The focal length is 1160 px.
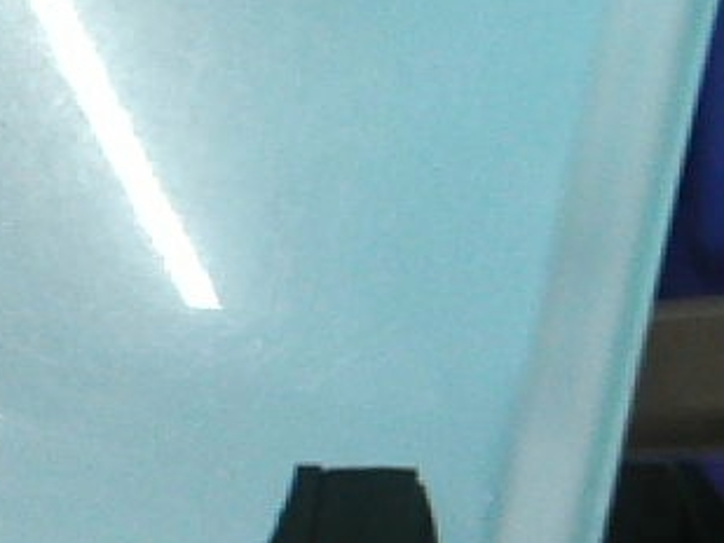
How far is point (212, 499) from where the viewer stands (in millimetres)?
214

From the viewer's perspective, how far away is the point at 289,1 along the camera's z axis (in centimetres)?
18.1

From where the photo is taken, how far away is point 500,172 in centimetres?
19.8

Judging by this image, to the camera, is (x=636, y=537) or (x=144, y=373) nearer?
(x=636, y=537)

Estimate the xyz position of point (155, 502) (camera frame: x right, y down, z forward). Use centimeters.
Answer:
(-3.7, 4.2, 21.7)

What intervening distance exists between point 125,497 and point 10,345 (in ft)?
0.112

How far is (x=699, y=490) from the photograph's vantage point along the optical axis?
0.324 feet

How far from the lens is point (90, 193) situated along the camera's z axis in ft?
0.636

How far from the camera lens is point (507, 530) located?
0.365 ft

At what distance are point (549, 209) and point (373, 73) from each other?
0.146 ft

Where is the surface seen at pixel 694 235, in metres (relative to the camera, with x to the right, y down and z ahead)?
(0.119, -0.013, 0.405)

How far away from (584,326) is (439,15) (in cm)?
7.3

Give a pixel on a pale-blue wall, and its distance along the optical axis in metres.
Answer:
(94, 183), 0.193 metres

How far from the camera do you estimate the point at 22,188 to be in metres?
0.200

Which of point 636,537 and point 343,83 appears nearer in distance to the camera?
point 636,537

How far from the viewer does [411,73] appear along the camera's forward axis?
0.185 meters

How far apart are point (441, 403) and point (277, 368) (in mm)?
31

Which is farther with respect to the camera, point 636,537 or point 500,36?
point 500,36
